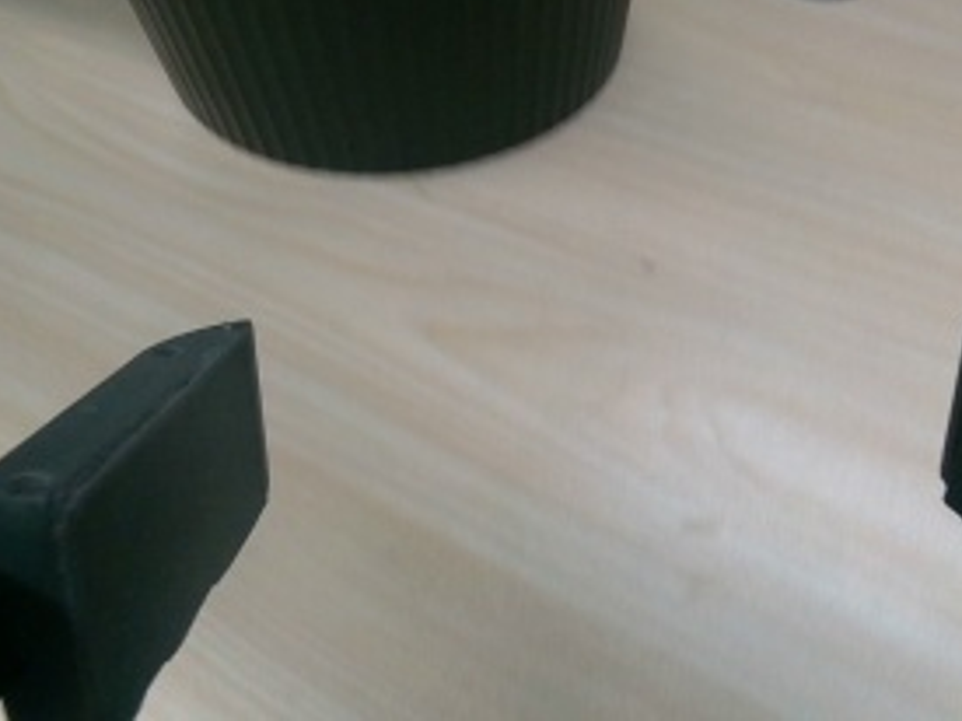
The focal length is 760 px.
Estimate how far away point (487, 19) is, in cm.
23.6
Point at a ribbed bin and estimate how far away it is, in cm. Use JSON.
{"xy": [383, 15], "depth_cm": 22.8}
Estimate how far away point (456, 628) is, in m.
0.18
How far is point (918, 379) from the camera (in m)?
0.23
